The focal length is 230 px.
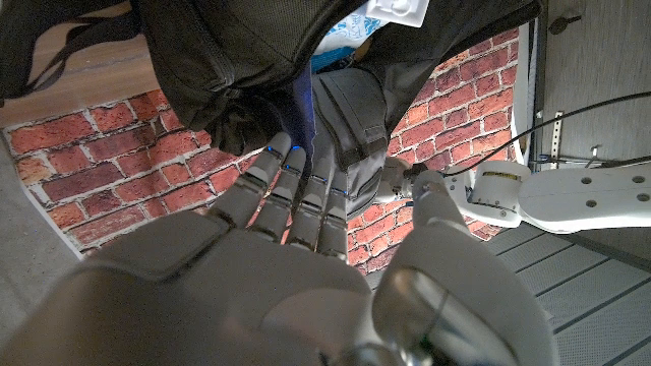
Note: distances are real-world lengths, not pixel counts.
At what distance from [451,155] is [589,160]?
135.4 cm

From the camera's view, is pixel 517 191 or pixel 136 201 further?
pixel 136 201

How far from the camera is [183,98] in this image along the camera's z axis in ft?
0.811

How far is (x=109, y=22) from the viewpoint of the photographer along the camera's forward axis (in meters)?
0.252

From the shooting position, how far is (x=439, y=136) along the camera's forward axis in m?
0.896

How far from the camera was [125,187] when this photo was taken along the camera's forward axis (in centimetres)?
70.9

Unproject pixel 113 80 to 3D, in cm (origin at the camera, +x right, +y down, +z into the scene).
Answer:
(-46.5, -22.0, 48.8)

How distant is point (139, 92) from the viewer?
1.984ft

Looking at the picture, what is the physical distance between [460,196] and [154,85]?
0.756 meters

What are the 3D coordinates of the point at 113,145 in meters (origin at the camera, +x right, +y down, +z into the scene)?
(-0.638, -0.123, 0.669)

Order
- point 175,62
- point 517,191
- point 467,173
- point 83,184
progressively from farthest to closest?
point 83,184
point 467,173
point 517,191
point 175,62

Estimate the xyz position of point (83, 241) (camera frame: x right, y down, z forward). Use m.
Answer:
(-0.753, 0.144, 0.694)

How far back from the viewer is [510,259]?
1743mm

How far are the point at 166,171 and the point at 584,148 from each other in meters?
2.338

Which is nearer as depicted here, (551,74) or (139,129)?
(139,129)

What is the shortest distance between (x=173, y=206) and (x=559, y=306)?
7.093ft

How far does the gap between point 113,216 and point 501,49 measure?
142.4 centimetres

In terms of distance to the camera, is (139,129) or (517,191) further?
(139,129)

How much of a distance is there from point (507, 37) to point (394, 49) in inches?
31.20

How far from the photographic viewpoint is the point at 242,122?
0.292 meters

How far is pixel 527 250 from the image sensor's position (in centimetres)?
175.7

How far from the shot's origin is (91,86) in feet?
1.596

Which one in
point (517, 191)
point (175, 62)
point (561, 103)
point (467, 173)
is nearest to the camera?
point (175, 62)
